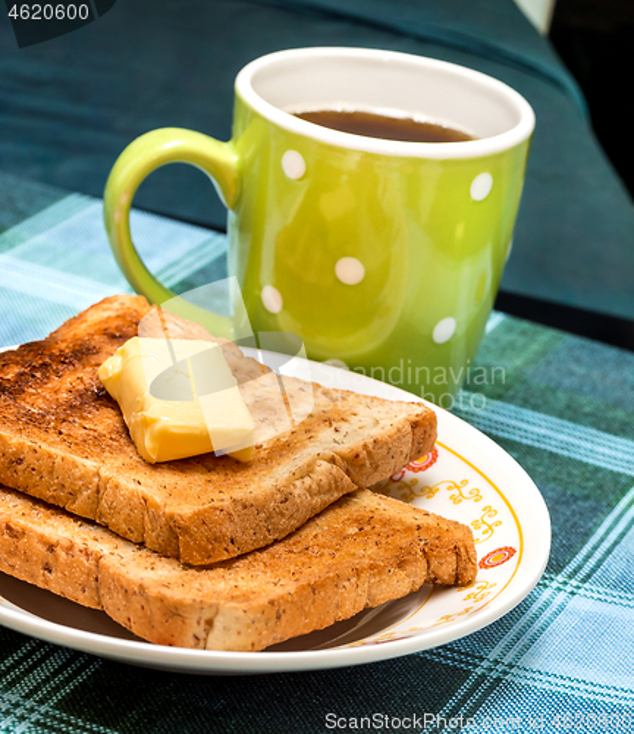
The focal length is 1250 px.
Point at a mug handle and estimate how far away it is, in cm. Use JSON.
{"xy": [128, 187], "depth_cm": 35.2}
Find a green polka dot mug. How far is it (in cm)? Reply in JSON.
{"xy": [354, 210], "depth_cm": 34.1}
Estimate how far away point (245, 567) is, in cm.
28.9
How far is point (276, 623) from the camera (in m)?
0.273
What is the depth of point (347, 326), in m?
0.356
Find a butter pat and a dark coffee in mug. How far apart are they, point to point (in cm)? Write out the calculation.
Butter pat: pixel (178, 400), depth ≈ 30.2 cm
Dark coffee in mug: pixel (383, 126), depth ≈ 38.0 cm
Difference across the image ≈ 9.7 cm
Depth difference = 38.0 - 30.2 = 7.8 cm
Total distance = √(difference across the image² + depth difference²) = √(9.7² + 7.8²) = 12.4 cm
